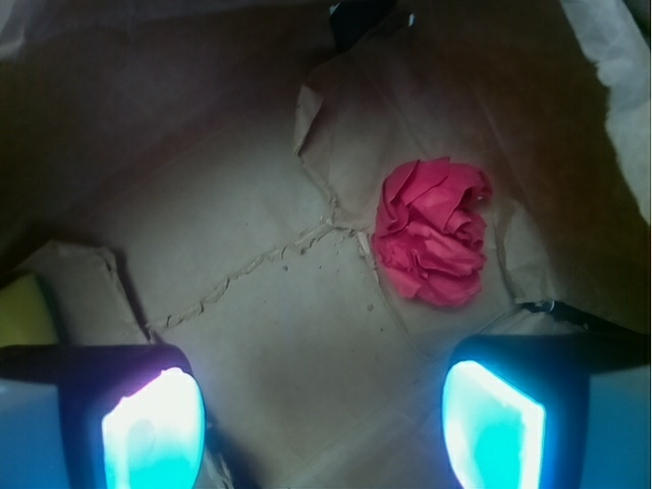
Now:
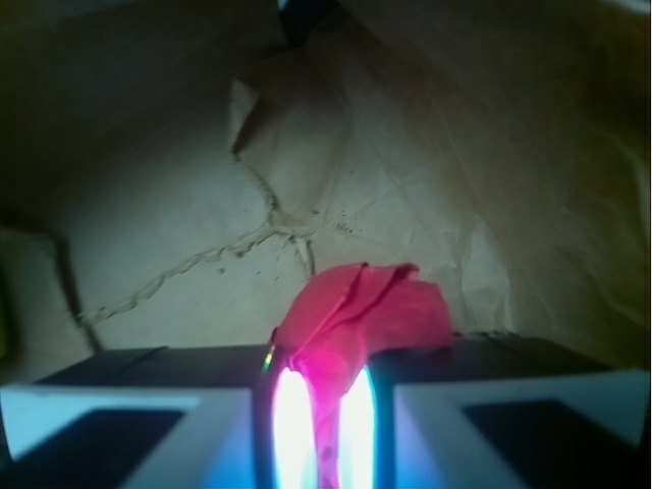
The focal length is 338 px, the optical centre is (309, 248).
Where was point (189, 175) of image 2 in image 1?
[245, 178]
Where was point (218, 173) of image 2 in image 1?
[273, 174]
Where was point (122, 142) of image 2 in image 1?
[171, 146]
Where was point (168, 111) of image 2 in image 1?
[216, 114]
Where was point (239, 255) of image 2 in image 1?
[302, 252]
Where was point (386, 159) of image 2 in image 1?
[431, 155]
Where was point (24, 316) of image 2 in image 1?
[83, 332]
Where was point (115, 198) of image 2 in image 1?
[170, 204]
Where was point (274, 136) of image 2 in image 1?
[326, 136]
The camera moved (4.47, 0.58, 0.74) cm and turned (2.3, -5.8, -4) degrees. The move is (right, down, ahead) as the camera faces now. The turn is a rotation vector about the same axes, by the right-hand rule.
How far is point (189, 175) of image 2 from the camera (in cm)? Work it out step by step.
In image 1: (245, 178)
Lens distortion: small
Without the rotation = (245, 178) rotated by (-2.3, 5.8, 4) degrees = (285, 190)
Shift in x = 285 - 189 = 96 px
Pixels from centre = 285 - 309 = -24 px
Depth = (focal length * move right - pixels from centre * move ahead) / shift = (338 * 4.47 - (-24) * 0.74) / 96 = (1510.86 - (-17.76)) / 96 = 1528.62 / 96 = 15.9 cm
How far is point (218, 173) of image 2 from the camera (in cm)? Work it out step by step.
In image 1: (273, 174)
Lens distortion: small
Without the rotation = (273, 174) rotated by (-2.3, 5.8, 4) degrees = (312, 187)
Shift in x = 312 - 218 = 94 px
Pixels from centre = 312 - 309 = 3 px
Depth = (focal length * move right - pixels from centre * move ahead) / shift = (338 * 4.47 - 3 * 0.74) / 94 = (1510.86 - 2.22) / 94 = 1508.64 / 94 = 16.0 cm
